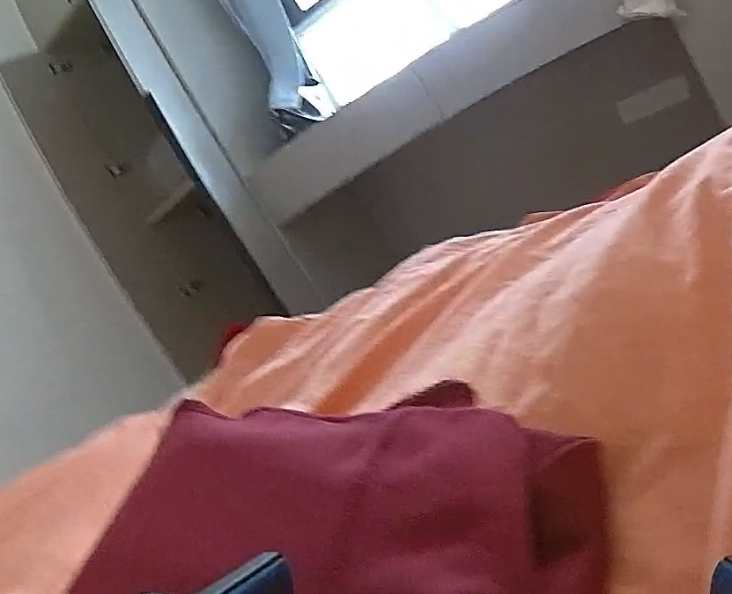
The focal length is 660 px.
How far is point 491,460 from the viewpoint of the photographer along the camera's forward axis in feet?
0.77

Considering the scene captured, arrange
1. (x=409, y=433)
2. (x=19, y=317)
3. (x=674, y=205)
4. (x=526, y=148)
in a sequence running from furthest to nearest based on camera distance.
(x=526, y=148)
(x=19, y=317)
(x=674, y=205)
(x=409, y=433)

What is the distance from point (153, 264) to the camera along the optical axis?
2.48 metres

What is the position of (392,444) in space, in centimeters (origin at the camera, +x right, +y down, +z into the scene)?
(1.0, 5.9, 25.9)

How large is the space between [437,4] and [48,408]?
1996 mm

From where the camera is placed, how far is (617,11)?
153.1cm

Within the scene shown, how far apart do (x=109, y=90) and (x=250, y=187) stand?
0.96m

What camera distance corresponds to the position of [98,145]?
97.01 inches

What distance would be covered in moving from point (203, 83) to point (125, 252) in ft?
2.26

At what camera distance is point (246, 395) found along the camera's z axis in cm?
76.0

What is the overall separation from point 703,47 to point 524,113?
0.86 m

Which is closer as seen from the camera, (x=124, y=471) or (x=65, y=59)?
(x=124, y=471)

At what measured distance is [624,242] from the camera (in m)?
0.33

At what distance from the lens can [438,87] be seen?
1.85m

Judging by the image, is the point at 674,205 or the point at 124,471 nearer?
the point at 674,205

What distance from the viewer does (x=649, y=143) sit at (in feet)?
6.95

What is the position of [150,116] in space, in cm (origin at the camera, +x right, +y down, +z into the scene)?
(-95.7, -79.9, 267.7)

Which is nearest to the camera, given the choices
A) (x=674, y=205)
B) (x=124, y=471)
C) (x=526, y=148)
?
(x=674, y=205)

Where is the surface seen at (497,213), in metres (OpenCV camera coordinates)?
(0.492, -0.326, 2.466)

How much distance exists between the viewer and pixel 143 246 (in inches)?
97.31

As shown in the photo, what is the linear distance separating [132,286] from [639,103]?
1939 mm

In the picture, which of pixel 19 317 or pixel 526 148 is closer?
pixel 19 317

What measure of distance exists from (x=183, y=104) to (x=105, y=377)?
3.155ft
